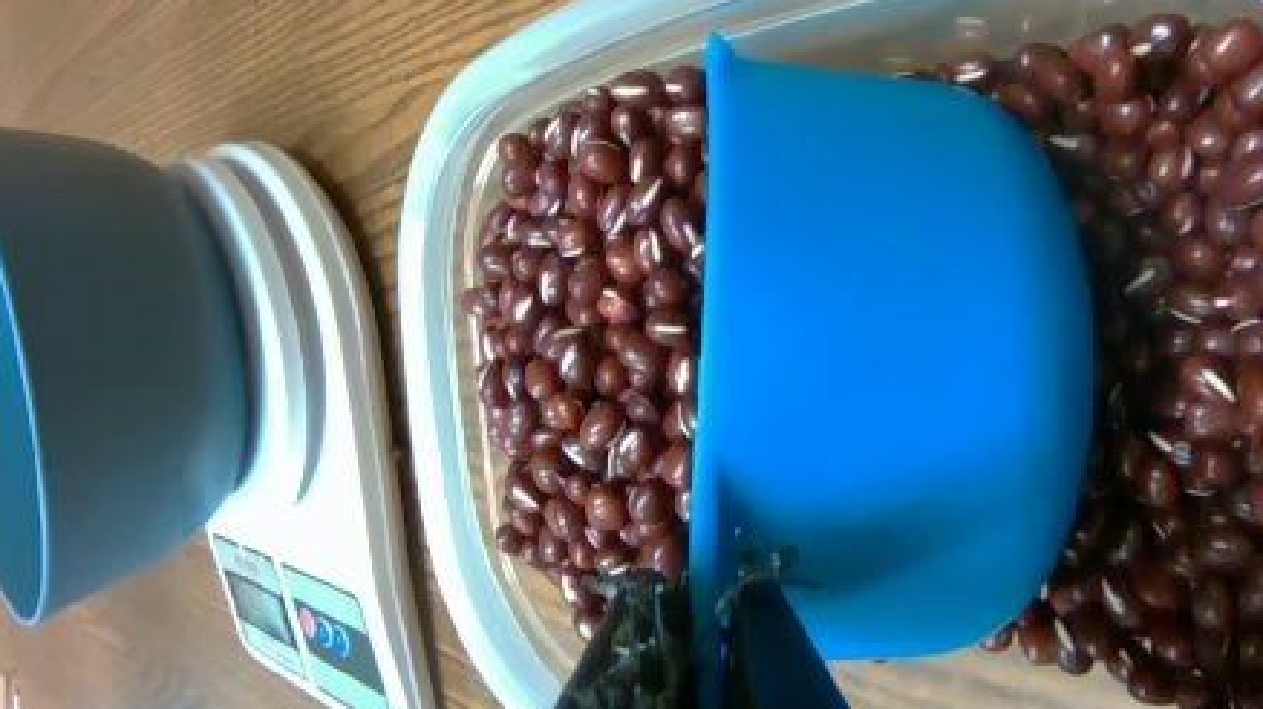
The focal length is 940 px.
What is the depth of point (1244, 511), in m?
0.107
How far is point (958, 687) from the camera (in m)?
0.185
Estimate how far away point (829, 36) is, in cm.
12.2
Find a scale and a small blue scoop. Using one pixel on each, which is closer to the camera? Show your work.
Scale: at (304, 528), depth ≈ 34.1 cm
Small blue scoop: at (898, 318), depth ≈ 9.8 cm
Comparison: 9.8 < 34.1
Answer: small blue scoop
